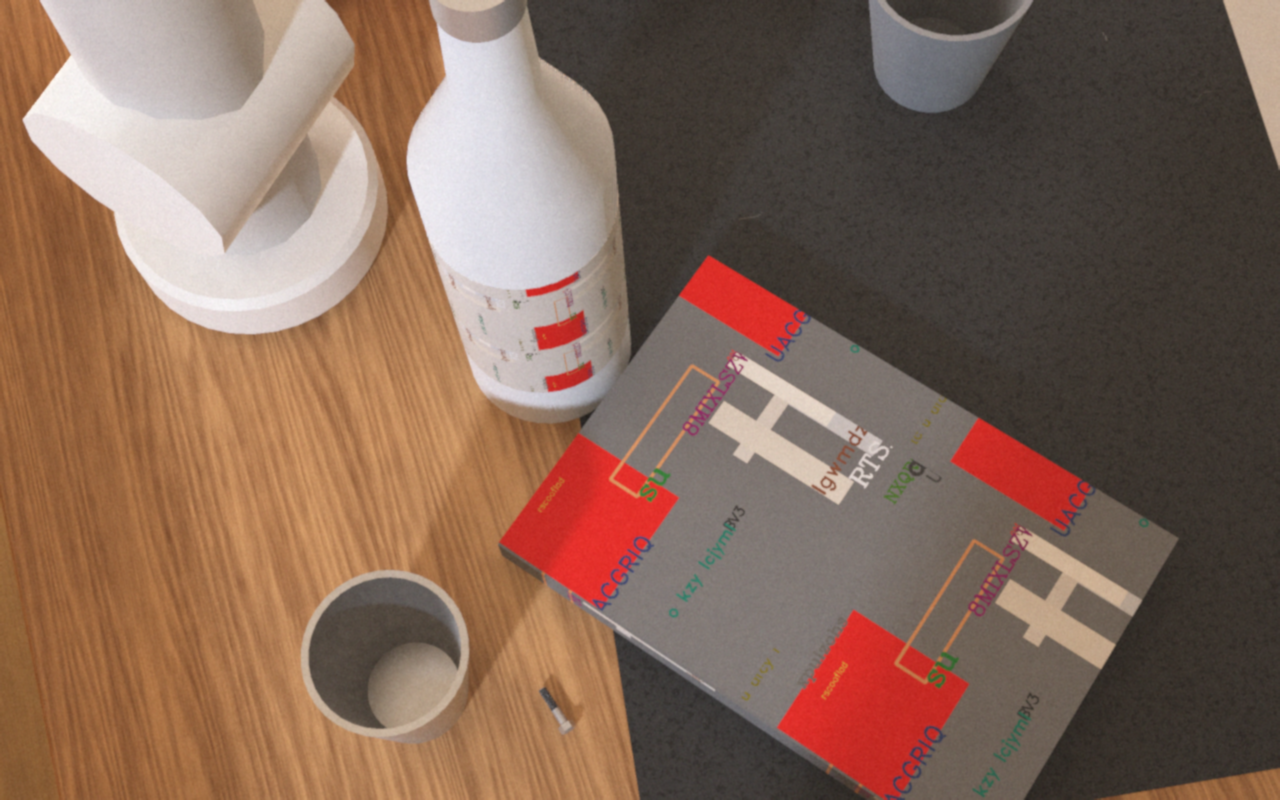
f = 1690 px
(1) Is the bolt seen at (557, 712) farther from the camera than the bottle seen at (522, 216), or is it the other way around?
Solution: the bolt
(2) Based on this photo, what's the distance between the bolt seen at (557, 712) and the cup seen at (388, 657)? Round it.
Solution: 3 in
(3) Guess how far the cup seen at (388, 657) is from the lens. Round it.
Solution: 29 in
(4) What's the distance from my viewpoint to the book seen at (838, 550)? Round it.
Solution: 29 in
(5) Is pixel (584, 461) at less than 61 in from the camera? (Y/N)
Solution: Y
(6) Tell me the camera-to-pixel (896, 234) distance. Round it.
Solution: 32 in
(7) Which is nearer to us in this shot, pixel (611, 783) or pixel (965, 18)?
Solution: pixel (611, 783)
